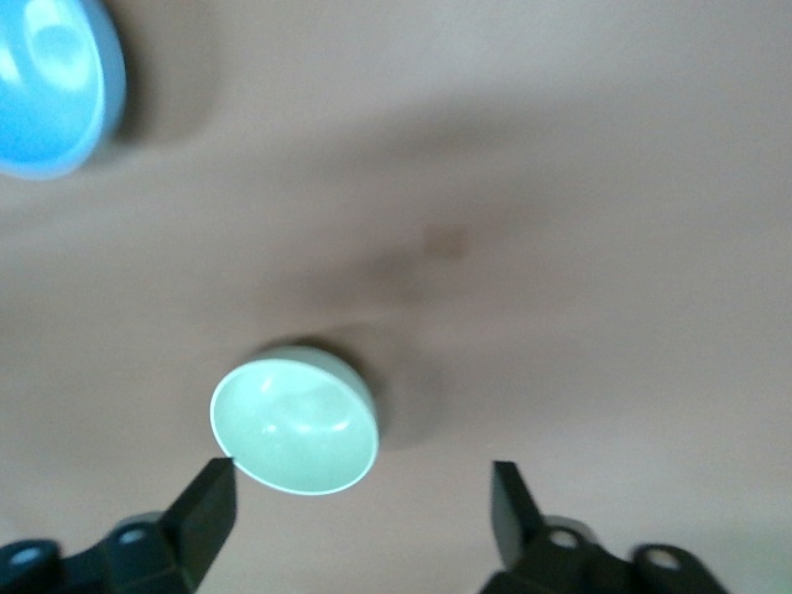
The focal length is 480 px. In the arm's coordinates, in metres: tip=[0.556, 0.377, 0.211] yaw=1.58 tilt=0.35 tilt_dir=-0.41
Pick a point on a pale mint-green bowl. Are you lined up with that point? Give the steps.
Pale mint-green bowl: at (292, 415)
Spot straight below the gripper: (422, 262)
Error right in the image ≈ -0.106 m
Error up in the image ≈ -0.135 m
Image right, in the arm's axes = (cos(yaw), sin(yaw)) = (cos(1.58), sin(1.58)) = (-0.009, 1.000)
Image up, in the arm's axes = (-sin(yaw), cos(yaw)) = (-1.000, -0.009)
Move = error right × image right + error up × image up = -0.106 × (-0.009, 1.000) + (-0.135) × (-1.000, -0.009) = (0.136, -0.105) m
Target = tip + move = (0.556, 0.377) + (0.136, -0.105) = (0.692, 0.272) m
Distance to move = √(0.136² + (-0.105)²) = 0.172 m
Lined up (within 0.02 m)? 0.172 ≥ 0.02, so no
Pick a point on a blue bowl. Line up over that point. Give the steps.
Blue bowl: at (62, 58)
Spot straight below the gripper: (422, 262)
Error right in the image ≈ -0.232 m
Error up in the image ≈ 0.137 m
Image right, in the arm's axes = (cos(yaw), sin(yaw)) = (cos(1.58), sin(1.58)) = (-0.009, 1.000)
Image up, in the arm's axes = (-sin(yaw), cos(yaw)) = (-1.000, -0.009)
Move = error right × image right + error up × image up = -0.232 × (-0.009, 1.000) + 0.137 × (-1.000, -0.009) = (-0.135, -0.233) m
Target = tip + move = (0.556, 0.377) + (-0.135, -0.233) = (0.421, 0.144) m
Distance to move = √((-0.135)² + (-0.233)²) = 0.269 m
Lined up before the move (within 0.02 m)? 0.269 ≥ 0.02, so no
